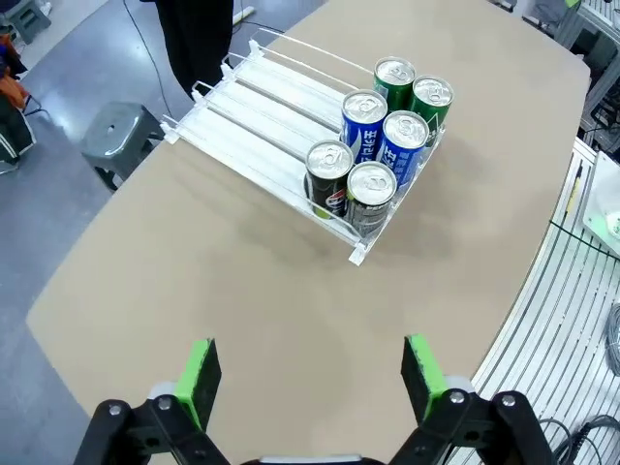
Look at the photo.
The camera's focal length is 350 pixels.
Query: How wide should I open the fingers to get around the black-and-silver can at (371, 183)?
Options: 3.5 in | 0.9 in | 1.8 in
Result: 1.8 in
